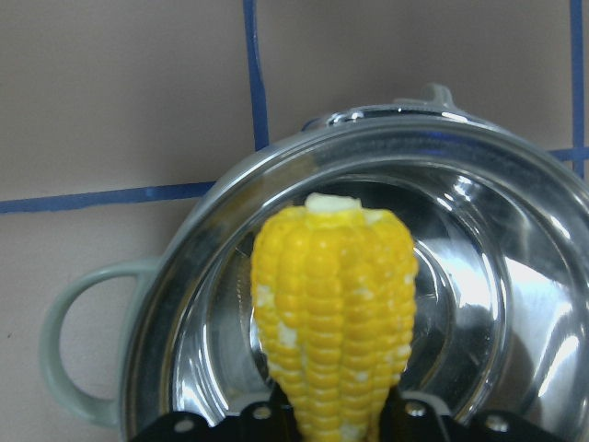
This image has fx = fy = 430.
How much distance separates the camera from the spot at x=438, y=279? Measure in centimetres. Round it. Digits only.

26

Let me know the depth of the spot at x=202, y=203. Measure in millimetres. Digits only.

156

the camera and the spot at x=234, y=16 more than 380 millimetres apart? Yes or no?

no

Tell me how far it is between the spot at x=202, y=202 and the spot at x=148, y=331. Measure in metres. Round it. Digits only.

0.05

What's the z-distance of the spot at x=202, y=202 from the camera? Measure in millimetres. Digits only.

156

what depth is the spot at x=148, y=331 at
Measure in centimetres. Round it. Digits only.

16

